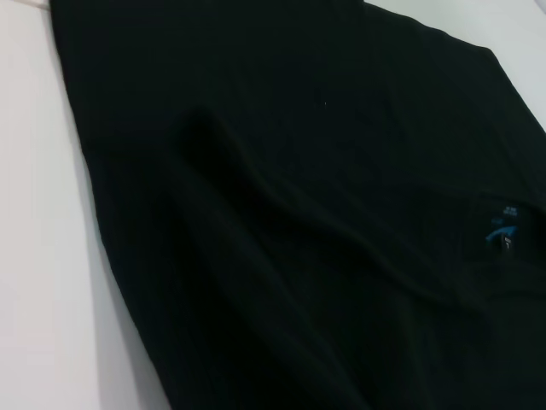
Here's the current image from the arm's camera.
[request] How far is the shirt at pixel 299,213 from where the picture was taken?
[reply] 26.9 cm
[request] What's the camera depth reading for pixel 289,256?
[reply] 26.0 cm
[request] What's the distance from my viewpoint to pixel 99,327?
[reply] 19.1 cm
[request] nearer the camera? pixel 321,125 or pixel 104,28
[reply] pixel 104,28
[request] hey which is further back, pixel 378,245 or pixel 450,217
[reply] pixel 450,217
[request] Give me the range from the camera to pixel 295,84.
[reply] 35.5 cm
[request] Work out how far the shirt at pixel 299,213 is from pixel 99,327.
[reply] 11.8 cm
